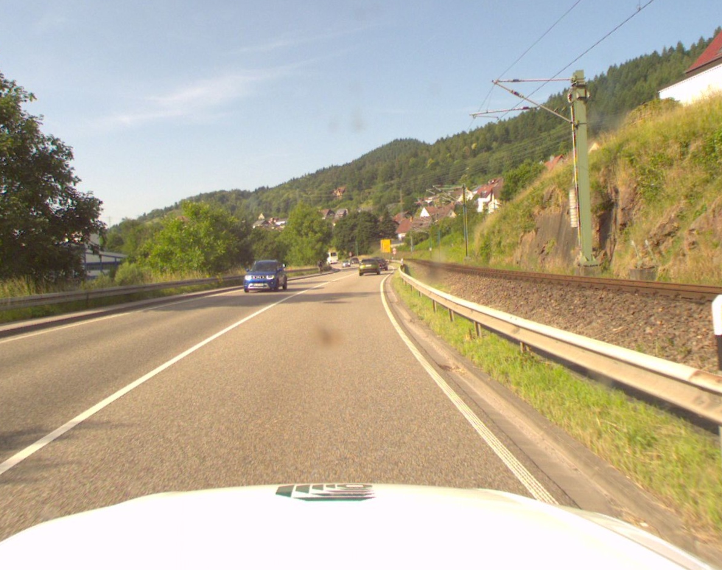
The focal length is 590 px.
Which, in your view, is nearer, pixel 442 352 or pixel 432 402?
pixel 432 402

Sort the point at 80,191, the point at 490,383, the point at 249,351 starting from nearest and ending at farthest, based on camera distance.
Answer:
the point at 490,383
the point at 249,351
the point at 80,191

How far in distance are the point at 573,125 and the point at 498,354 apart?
58.5 ft

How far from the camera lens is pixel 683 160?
747 inches

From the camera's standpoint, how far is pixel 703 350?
22.4ft

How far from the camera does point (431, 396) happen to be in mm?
6507

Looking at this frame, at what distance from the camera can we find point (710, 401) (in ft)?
13.0

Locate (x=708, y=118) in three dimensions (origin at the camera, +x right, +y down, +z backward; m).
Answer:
(10.39, -5.00, -18.58)

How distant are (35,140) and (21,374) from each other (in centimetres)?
1239

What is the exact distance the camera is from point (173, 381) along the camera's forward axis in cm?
721

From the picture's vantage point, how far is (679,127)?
2021 cm

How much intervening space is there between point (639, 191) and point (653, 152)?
1.36 metres

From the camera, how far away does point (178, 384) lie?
7.05 metres

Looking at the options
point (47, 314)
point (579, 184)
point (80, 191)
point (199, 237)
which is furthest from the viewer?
point (199, 237)

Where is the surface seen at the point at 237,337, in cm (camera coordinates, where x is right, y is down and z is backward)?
(-240, 96, -1104)

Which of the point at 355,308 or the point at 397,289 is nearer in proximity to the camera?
the point at 355,308

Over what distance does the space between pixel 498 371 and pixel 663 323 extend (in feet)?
8.08

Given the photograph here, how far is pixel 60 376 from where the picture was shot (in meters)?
7.33

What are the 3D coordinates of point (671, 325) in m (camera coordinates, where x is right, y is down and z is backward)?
(3.92, 0.50, -7.93)

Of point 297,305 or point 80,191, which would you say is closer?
point 297,305

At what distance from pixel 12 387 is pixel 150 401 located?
1.88m

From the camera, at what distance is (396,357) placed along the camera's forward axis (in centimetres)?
906

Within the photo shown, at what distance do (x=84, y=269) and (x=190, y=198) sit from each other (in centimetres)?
1497
